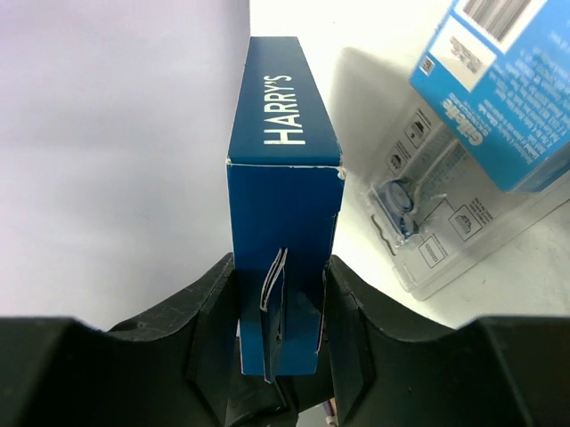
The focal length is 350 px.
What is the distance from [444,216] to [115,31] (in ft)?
1.346

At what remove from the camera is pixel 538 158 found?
5.35 inches

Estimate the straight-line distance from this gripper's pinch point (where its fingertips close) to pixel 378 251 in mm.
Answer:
151

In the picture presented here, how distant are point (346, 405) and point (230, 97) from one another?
0.468 m

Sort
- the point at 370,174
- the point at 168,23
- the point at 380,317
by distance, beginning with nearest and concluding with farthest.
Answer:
the point at 380,317
the point at 370,174
the point at 168,23

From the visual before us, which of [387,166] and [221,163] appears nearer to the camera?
[387,166]

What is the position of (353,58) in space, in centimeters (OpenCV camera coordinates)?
(5.3, -11.6, 26.2)

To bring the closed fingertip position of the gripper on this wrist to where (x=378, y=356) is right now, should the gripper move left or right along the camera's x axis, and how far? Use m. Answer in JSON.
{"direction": "right", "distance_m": 0.017}

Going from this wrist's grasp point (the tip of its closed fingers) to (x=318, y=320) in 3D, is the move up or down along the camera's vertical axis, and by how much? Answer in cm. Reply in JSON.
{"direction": "down", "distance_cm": 2.3}

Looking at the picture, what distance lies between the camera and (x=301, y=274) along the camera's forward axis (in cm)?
12.0

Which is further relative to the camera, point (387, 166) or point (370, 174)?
point (370, 174)

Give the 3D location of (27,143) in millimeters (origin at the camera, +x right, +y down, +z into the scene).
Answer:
(-303, -81, 410)

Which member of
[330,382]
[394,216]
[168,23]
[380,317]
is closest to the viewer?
[380,317]

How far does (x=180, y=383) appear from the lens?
0.206 ft

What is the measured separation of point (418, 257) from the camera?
236mm

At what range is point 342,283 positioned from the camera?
0.343ft

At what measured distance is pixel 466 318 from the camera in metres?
0.211

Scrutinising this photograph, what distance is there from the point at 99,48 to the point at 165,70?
0.076 metres

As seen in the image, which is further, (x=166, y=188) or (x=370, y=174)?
(x=166, y=188)

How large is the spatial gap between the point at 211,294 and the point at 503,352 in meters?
0.077

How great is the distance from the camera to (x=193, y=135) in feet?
1.618

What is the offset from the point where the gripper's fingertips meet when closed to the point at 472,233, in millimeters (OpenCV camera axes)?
(108, -7, 44)

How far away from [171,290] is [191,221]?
0.428ft

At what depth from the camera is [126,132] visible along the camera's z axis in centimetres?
45.4

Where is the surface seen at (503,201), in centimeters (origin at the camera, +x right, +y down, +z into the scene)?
(11.0, -0.5, 17.3)

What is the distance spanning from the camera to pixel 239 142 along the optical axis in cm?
10.4

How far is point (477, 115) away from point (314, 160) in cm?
10.4
